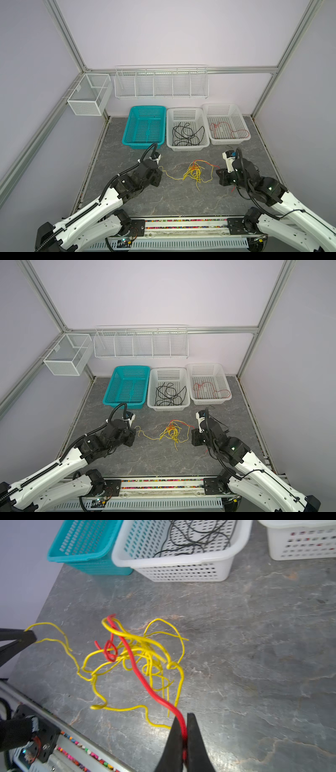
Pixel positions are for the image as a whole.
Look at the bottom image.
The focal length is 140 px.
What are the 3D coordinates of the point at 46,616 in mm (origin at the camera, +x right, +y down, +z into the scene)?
(-442, -102, 571)

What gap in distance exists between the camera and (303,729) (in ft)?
0.61

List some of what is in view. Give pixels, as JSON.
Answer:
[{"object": "small red knot", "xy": [110, 650]}, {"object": "red cable", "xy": [148, 685]}]

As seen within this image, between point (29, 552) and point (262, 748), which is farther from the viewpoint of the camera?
point (29, 552)

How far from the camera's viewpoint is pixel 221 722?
0.23 meters

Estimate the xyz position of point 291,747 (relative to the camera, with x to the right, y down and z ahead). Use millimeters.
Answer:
(176, 135, 187)

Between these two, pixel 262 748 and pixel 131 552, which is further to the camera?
pixel 131 552

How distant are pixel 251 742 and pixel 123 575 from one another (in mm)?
491

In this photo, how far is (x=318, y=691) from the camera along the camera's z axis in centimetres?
18.6

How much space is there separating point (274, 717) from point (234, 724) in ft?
0.20

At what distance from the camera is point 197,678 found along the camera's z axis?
0.882 ft

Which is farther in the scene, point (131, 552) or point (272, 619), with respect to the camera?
point (131, 552)

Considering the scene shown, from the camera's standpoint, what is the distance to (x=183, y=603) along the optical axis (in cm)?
32.4

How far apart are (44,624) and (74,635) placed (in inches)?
7.21

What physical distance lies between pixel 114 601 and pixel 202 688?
1.118 feet

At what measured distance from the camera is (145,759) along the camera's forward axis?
0.28 m

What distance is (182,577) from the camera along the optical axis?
306 millimetres

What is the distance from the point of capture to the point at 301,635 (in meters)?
0.21
